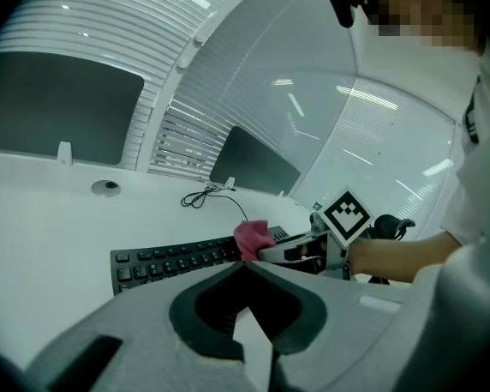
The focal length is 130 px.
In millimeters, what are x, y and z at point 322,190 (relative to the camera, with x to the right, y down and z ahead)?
(724, -59, 1109)

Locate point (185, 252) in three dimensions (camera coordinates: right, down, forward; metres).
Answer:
(-0.089, 0.084, 0.173)

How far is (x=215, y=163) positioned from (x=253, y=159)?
0.626 ft

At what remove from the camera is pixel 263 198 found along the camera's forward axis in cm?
73.2

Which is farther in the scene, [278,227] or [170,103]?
[278,227]

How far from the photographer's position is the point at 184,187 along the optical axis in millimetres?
399

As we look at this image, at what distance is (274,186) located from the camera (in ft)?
2.863

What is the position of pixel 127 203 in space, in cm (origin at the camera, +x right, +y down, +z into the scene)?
(-24.1, 1.5, 21.0)

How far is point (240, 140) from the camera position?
0.489 metres

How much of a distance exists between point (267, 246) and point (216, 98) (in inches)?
18.76

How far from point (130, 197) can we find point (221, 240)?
0.729ft

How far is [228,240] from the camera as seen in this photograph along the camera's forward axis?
0.246 metres

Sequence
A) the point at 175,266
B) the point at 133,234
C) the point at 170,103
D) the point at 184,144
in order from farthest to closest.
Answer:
the point at 184,144 > the point at 170,103 > the point at 133,234 > the point at 175,266

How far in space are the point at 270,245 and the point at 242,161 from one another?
0.418 meters

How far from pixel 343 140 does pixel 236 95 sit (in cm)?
113.1

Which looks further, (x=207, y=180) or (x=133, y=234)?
(x=207, y=180)

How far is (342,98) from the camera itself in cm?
89.5

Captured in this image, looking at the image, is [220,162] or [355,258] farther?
[220,162]

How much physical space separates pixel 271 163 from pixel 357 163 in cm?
89.0

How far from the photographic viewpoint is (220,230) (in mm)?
302

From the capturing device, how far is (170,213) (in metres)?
0.262

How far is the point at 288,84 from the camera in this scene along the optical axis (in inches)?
19.98

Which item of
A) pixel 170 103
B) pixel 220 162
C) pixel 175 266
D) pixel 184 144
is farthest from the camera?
pixel 220 162
